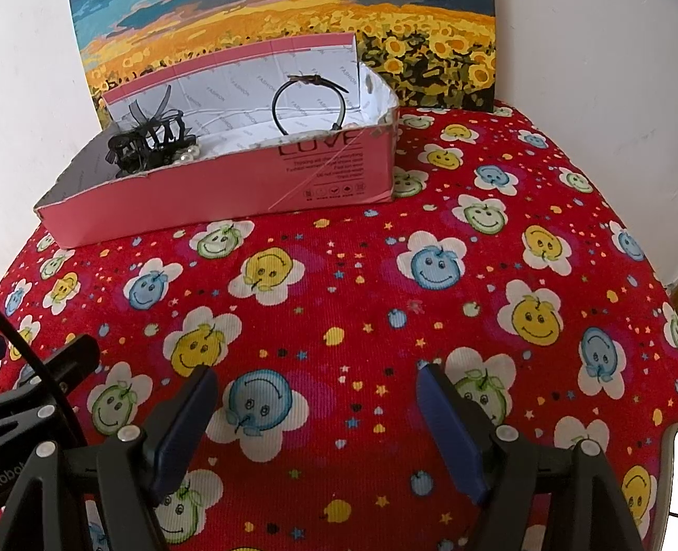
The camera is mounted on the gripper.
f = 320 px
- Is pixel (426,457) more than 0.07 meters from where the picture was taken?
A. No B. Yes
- B
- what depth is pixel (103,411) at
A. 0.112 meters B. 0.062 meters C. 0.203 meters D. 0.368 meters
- A
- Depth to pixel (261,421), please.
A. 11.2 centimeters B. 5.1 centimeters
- A
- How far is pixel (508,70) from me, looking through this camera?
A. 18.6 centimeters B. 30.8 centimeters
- B
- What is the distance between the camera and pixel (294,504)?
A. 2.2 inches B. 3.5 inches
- B
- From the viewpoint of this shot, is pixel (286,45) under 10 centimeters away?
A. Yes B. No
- B
